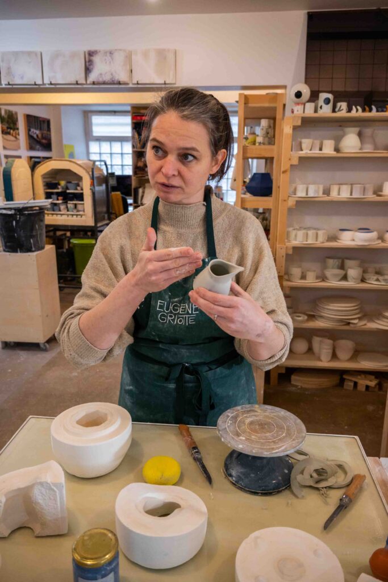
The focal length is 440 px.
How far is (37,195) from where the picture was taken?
539 centimetres

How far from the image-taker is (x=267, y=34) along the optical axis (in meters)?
3.82

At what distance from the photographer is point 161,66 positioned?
4000mm

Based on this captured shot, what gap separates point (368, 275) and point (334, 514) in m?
2.73

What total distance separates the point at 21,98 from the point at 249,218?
13.4 ft

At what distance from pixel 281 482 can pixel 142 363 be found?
61 centimetres

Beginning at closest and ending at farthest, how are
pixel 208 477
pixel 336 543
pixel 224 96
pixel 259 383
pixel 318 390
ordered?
pixel 336 543 < pixel 208 477 < pixel 259 383 < pixel 318 390 < pixel 224 96

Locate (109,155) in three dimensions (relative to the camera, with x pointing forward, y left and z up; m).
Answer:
(11.41, 2.19, 3.53)

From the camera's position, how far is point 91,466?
99 centimetres

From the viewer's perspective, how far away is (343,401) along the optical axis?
327 cm

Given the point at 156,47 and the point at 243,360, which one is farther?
the point at 156,47

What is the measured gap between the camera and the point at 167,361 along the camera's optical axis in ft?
4.66

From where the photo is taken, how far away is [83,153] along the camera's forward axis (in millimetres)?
11039

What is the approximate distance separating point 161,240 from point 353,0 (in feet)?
10.8

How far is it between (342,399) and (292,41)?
3044mm

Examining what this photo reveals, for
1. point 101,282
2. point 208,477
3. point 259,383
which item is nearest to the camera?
point 208,477

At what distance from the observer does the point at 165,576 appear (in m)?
0.79

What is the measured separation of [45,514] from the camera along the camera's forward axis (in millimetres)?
848

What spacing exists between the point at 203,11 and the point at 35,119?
4415 millimetres

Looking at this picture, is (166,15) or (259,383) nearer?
(259,383)

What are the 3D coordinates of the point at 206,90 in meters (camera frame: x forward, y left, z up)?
(4.18, -0.12, 1.91)

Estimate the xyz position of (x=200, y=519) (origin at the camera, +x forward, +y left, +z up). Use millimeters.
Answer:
(815, -13, -426)
